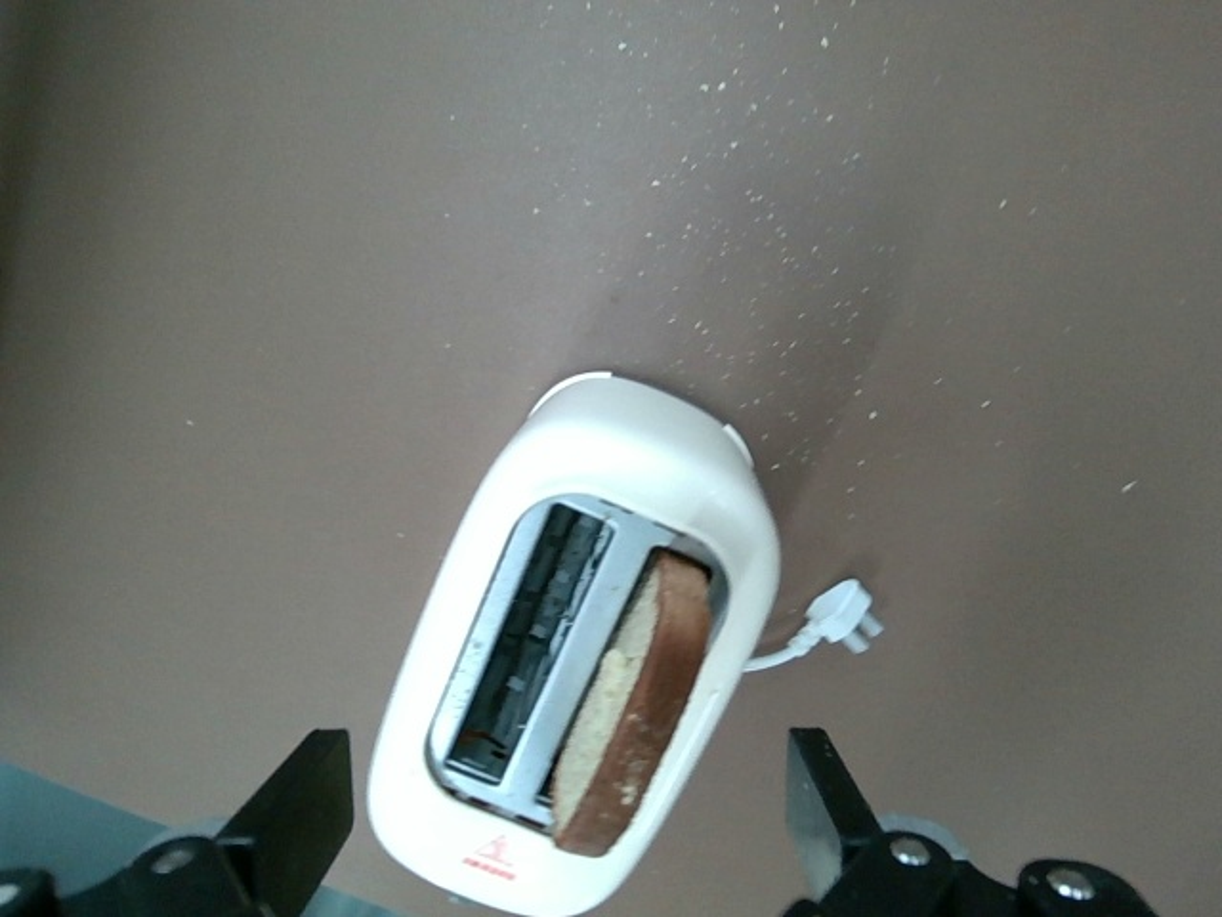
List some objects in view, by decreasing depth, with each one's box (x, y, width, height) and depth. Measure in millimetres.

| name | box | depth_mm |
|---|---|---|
| white toaster | [369, 373, 410, 544] | 297 |
| bread slice | [552, 550, 158, 306] | 232 |

